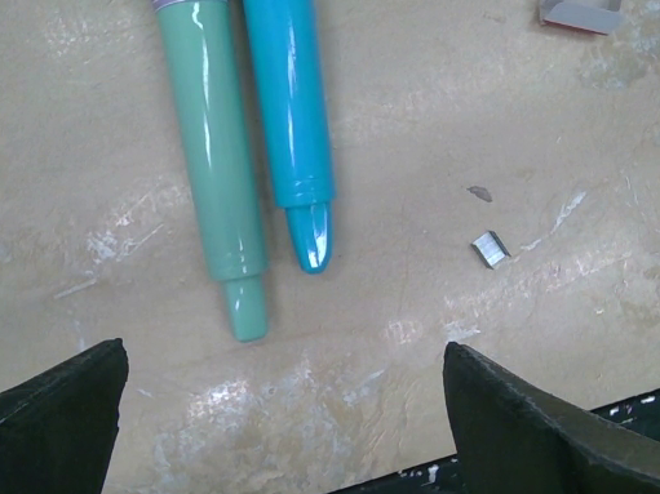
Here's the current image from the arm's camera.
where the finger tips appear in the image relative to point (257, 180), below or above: below
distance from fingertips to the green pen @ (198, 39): 17cm
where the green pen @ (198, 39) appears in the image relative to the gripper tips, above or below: above
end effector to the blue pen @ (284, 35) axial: 17cm
